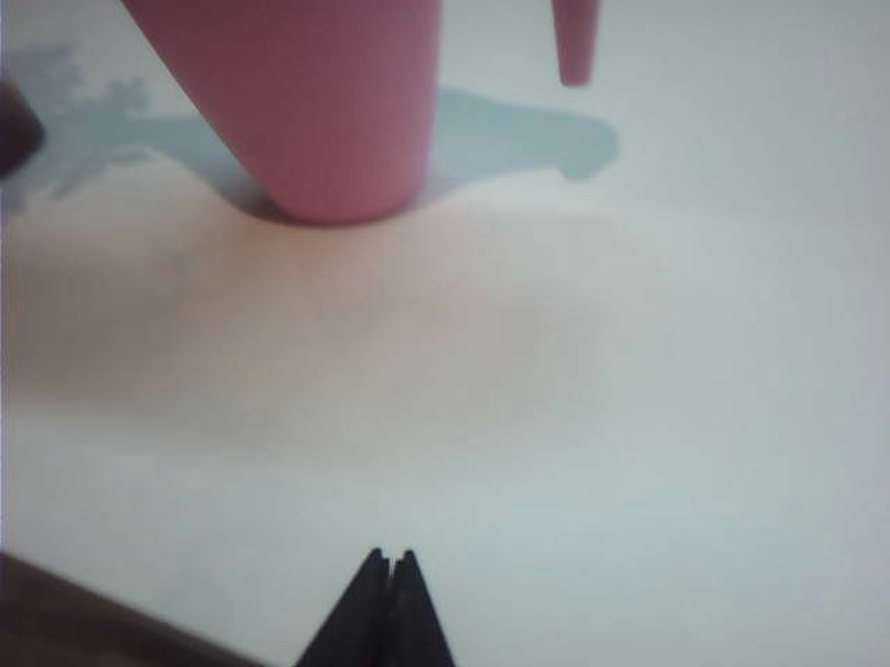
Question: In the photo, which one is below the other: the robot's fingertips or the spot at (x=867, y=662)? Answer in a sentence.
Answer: The spot at (x=867, y=662) appears below the robot's fingertips in the photo.

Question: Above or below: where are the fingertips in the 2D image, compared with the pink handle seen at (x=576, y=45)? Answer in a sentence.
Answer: In the 2D image, the fingertips are below the pink handle seen at (x=576, y=45).

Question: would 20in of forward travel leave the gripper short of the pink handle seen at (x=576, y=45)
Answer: nope

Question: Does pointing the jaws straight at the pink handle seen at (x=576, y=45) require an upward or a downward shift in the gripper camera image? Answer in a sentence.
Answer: It's up.

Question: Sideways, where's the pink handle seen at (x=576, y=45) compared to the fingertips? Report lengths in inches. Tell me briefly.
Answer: 2.1in to the right, more or less.

